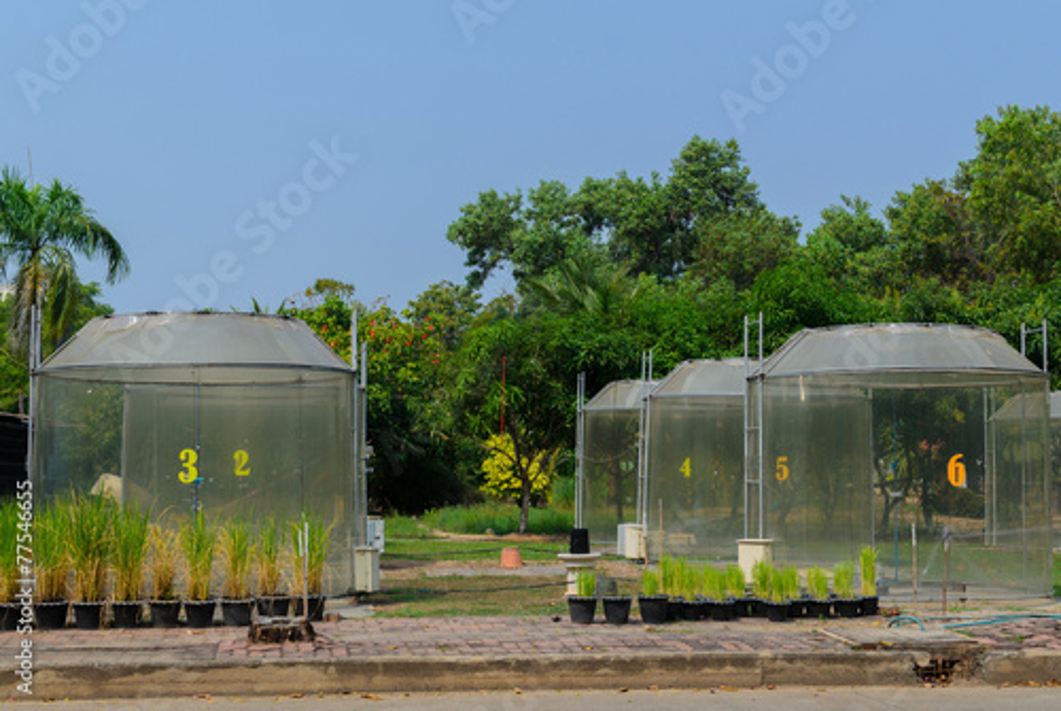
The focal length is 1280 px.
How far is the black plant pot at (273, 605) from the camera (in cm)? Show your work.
Opposite edges: (255, 604), (290, 604)
Physical size ≈ 31.8 cm
Apparent size = 290 - 255 = 35 px
Depth = focal length × physical size / apparent size = 1280 × 31.8 / 35 = 1163.0 cm
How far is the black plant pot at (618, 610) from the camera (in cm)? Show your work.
Opposite edges: (602, 603), (632, 603)
Physical size ≈ 27.1 cm
Apparent size = 632 - 602 = 30 px
Depth = focal length × physical size / apparent size = 1280 × 27.1 / 30 = 1156.3 cm
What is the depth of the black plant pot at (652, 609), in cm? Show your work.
Opposite edges: (637, 605), (668, 605)
Physical size ≈ 28.1 cm
Apparent size = 668 - 637 = 31 px
Depth = focal length × physical size / apparent size = 1280 × 28.1 / 31 = 1160.3 cm
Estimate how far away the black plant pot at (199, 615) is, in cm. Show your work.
Opposite edges: (183, 604), (216, 604)
Physical size ≈ 28.3 cm
Apparent size = 216 - 183 = 33 px
Depth = focal length × physical size / apparent size = 1280 × 28.3 / 33 = 1097.7 cm
